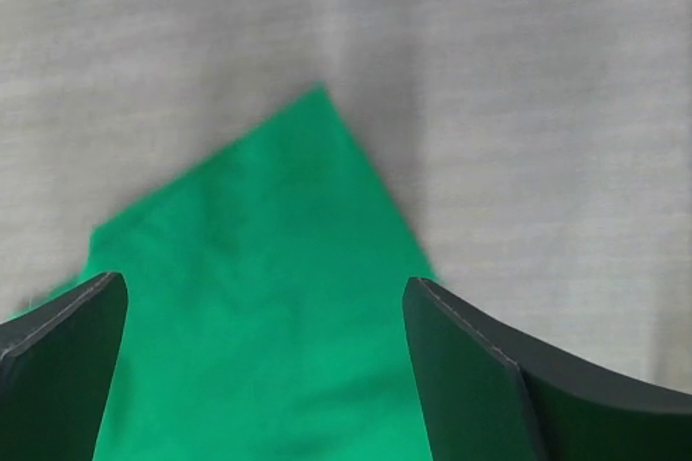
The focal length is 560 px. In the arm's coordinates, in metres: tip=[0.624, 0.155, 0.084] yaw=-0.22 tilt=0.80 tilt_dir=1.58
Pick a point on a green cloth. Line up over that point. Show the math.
Green cloth: pixel (263, 436)
Spot straight below the gripper: (299, 253)
Error right in the picture ≈ -0.013 m
Error up in the picture ≈ -0.074 m
Picture right, in the arm's axes = (cos(yaw), sin(yaw)) = (cos(-0.22), sin(-0.22)) = (0.976, -0.218)
Picture up, in the arm's axes = (-sin(yaw), cos(yaw)) = (0.218, 0.976)
Move = error right * picture right + error up * picture up = -0.013 * (0.976, -0.218) + (-0.074) * (0.218, 0.976) = (-0.029, -0.069) m
Target = tip + move = (0.624, 0.155) + (-0.029, -0.069) = (0.595, 0.086) m
Distance to move = sqrt((-0.029)^2 + (-0.069)^2) = 0.075 m
Lined up already (within 0.02 m)? 0.075 >= 0.02, so no
